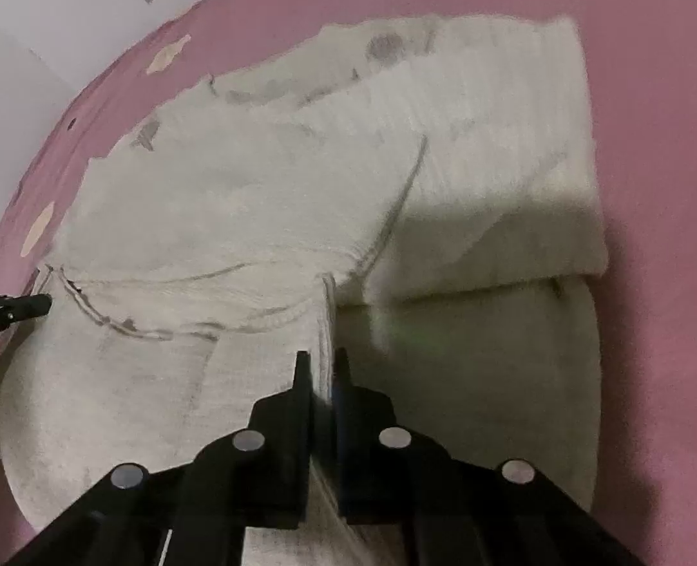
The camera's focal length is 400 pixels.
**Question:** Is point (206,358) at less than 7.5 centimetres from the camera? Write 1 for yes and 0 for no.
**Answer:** 0

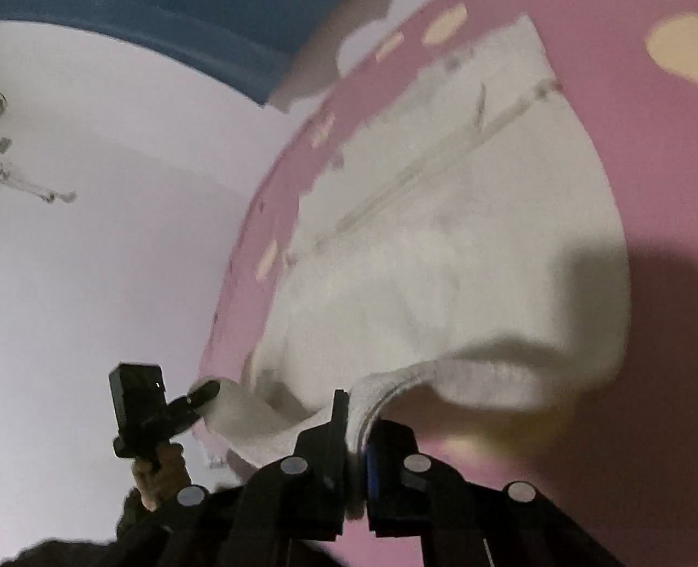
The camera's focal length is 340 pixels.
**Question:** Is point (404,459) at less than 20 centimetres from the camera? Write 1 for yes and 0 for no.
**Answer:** 1

